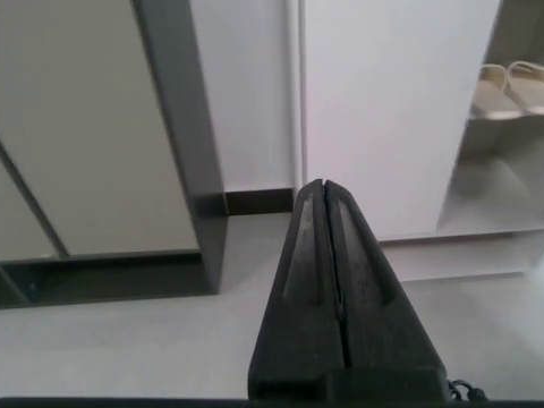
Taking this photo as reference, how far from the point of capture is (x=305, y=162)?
1.767 ft

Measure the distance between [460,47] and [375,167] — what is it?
0.189 m

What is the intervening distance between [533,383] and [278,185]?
1.969 feet

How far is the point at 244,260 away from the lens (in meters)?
0.787

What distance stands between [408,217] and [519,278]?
318 millimetres

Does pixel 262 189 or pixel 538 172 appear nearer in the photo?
pixel 538 172

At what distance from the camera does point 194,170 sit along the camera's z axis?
0.597 metres

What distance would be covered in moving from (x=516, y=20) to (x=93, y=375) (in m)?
0.945

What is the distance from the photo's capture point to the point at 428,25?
0.426m

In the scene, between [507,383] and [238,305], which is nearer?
[507,383]

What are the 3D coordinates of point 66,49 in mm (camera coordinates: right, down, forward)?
(-234, -176, 434)

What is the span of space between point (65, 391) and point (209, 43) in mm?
635

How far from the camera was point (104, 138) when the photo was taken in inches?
19.81

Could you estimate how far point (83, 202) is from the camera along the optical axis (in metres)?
0.567

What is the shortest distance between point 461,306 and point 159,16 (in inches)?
27.02

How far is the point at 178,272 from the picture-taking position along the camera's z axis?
73.1 centimetres

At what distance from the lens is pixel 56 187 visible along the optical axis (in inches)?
21.61

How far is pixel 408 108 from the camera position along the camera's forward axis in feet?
1.599

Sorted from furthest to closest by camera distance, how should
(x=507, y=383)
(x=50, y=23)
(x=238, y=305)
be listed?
1. (x=238, y=305)
2. (x=507, y=383)
3. (x=50, y=23)

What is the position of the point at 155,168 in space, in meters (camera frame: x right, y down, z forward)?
(-0.164, -0.050, 0.533)

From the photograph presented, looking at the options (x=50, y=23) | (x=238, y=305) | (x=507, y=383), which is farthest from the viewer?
(x=238, y=305)

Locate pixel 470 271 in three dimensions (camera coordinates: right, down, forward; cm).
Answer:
(39.9, 13.6, 71.5)

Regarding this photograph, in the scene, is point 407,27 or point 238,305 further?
point 238,305
